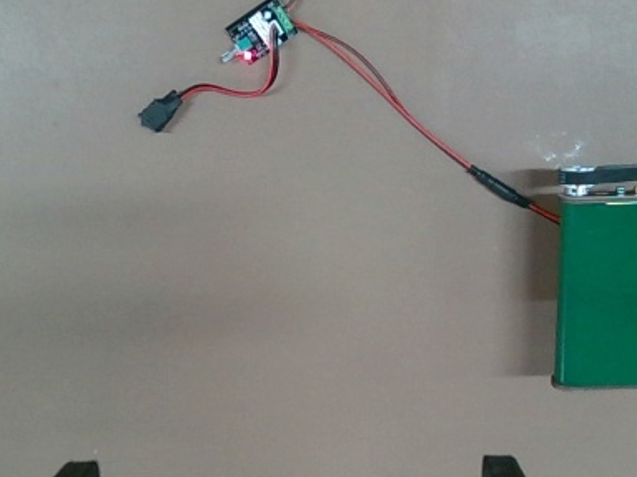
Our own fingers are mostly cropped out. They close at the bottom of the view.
| depth at the small circuit board at <266, 22> | 20.4 inches |
| gripper lateral delta to the small circuit board at <266, 22> | left 1.8 inches |
